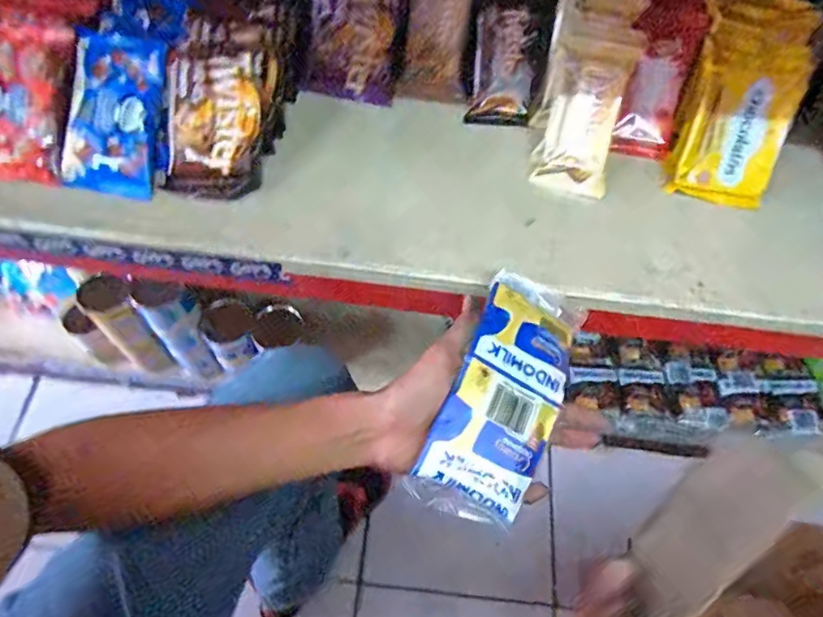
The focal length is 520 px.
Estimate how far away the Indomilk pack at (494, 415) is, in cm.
39.4
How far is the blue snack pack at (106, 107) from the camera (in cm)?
50.5
